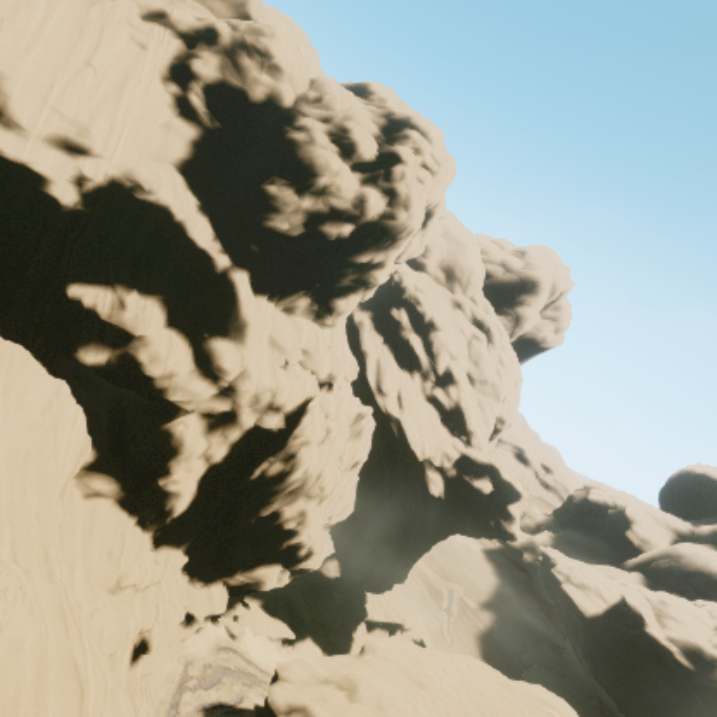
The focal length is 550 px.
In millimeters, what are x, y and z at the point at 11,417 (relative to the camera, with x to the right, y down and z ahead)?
(-14530, 2432, 22130)

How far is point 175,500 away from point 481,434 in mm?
34995

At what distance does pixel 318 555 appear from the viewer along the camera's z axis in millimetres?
40651

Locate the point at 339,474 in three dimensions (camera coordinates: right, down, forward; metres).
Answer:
(-1.51, 8.32, 40.37)

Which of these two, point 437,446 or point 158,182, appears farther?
point 437,446

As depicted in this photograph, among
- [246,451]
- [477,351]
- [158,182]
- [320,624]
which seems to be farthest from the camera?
[477,351]

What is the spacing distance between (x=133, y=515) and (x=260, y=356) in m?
11.1

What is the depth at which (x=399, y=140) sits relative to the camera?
38604 millimetres

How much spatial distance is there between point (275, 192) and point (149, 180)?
739cm

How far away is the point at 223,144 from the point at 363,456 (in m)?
26.4

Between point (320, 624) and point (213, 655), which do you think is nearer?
point (213, 655)

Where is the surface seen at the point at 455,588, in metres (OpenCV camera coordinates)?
(13.07, 31.66, 78.92)

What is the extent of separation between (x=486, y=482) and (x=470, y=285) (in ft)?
85.4

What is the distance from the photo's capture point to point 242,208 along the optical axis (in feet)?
107

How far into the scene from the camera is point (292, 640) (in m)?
45.0

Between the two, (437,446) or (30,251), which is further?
(437,446)

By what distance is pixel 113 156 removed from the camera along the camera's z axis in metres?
29.4

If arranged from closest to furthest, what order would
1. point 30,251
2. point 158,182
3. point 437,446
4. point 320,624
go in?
point 30,251, point 158,182, point 320,624, point 437,446

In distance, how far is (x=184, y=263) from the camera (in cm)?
3154

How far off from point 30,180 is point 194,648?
28.3 metres

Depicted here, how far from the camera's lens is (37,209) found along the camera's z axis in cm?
2764

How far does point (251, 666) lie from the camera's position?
37435mm

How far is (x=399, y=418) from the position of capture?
52312 mm
